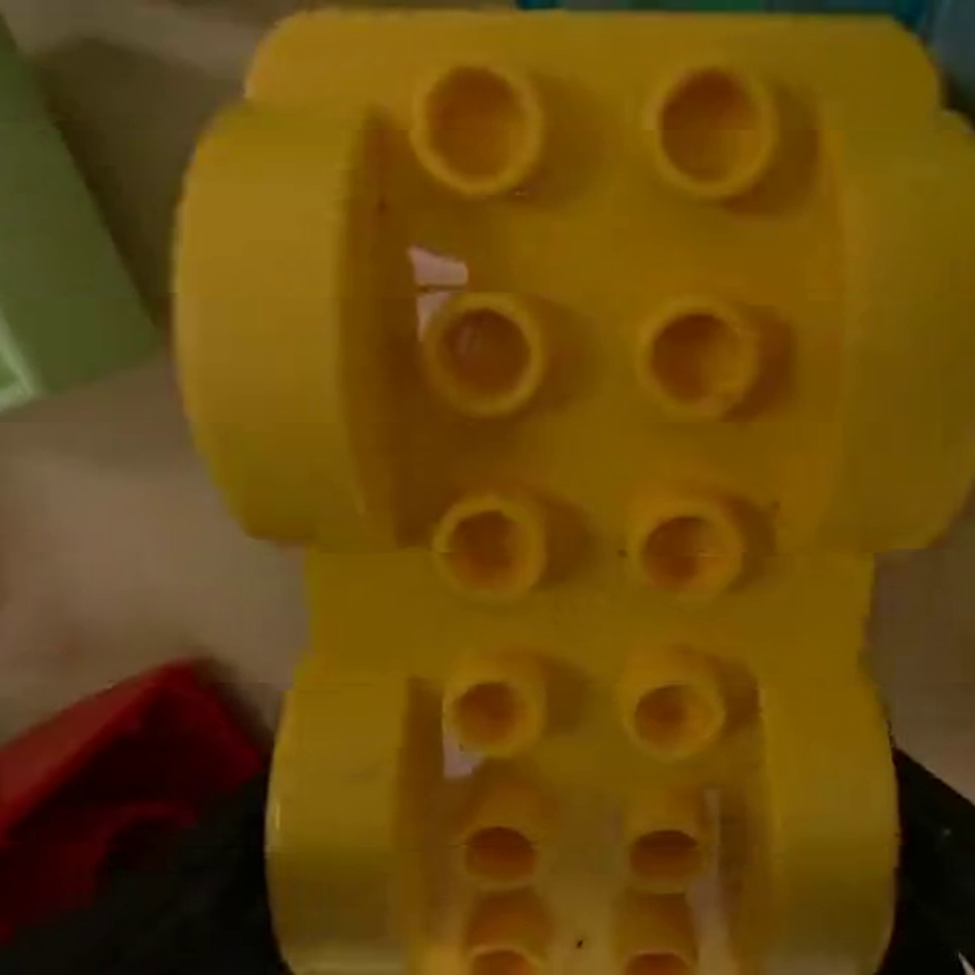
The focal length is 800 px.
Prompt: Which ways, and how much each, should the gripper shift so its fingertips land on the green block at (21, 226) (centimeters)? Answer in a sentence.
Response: The fingertips will meet the green block at (21, 226) after a gripper-frame move of 4.7cm left, 6.4cm up and 0.2cm back.

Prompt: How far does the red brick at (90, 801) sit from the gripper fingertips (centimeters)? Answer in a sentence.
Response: The gap between the jaw tips and the red brick at (90, 801) is about 5.7cm.

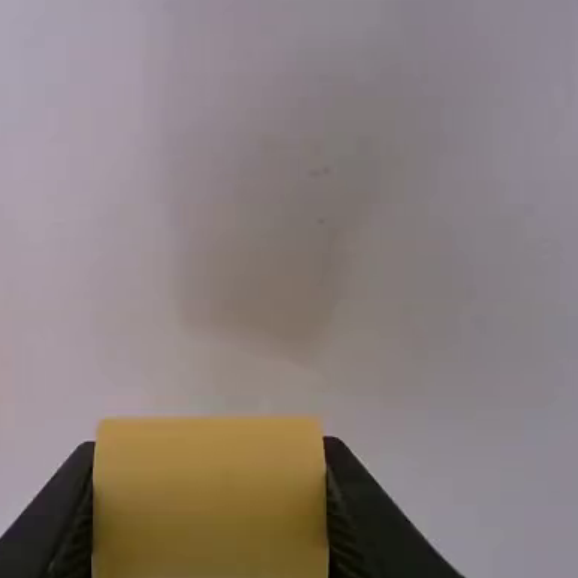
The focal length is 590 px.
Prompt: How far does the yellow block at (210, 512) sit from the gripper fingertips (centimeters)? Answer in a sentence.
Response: The gap between the jaw tips and the yellow block at (210, 512) is about 1.9cm.

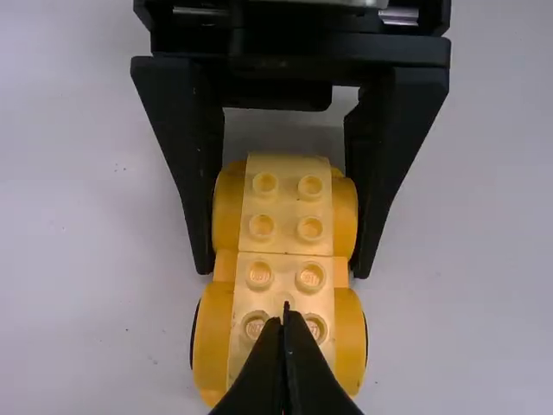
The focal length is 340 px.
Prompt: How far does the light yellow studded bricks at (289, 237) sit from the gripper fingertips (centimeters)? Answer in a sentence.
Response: The gap between the jaw tips and the light yellow studded bricks at (289, 237) is about 3.2cm.

